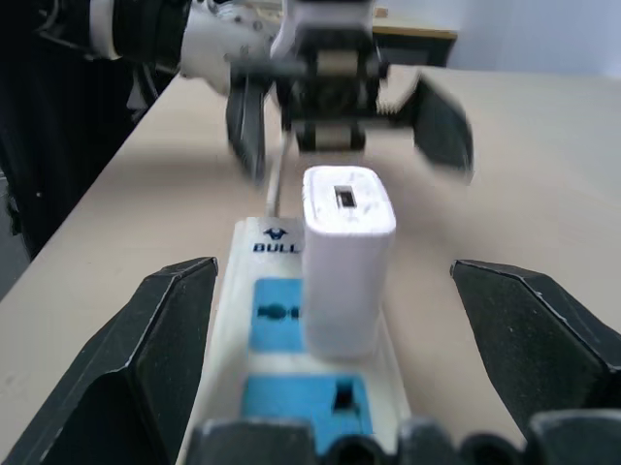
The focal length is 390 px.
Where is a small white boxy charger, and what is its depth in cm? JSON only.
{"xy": [350, 223], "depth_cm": 10.2}
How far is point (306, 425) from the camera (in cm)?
5.2
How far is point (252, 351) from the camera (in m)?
0.123
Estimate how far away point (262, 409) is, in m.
0.108
